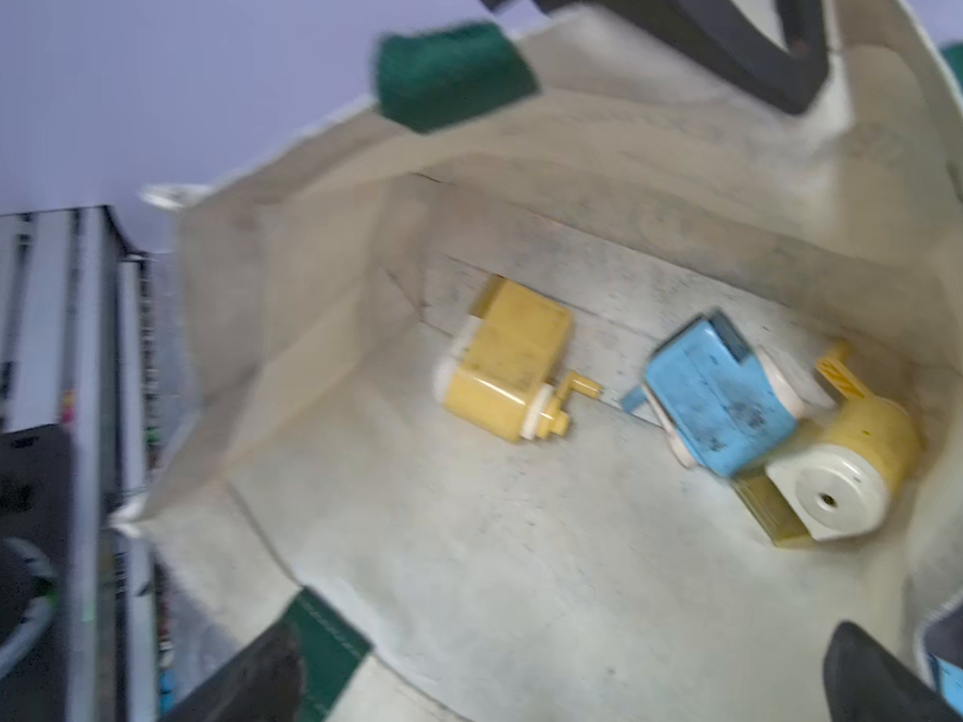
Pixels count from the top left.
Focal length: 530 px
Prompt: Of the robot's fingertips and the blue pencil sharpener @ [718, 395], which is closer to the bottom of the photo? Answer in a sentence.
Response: The robot's fingertips are closer to the bottom edge than the blue pencil sharpener @ [718, 395].

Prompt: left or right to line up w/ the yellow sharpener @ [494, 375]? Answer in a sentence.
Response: To grasp the yellow sharpener @ [494, 375], the jaws have to slide left.

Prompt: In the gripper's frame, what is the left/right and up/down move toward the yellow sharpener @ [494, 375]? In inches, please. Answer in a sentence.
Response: The alignment correction needed for the yellow sharpener @ [494, 375] in the gripper's own frame is 1.6 in left and 2.5 in down.

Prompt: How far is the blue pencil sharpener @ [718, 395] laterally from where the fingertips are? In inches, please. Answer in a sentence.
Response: The lateral move that lines the hand up with the blue pencil sharpener @ [718, 395] is 3.6 in right.

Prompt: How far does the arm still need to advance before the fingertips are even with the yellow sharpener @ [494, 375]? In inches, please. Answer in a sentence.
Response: The fingertips would come level with the yellow sharpener @ [494, 375] after a forward move of 8.7 in.

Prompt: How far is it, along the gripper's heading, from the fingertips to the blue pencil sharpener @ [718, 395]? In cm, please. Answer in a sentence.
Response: In the gripper's forward direction, the gap from the tips to the blue pencil sharpener @ [718, 395] measures 20.4 cm.

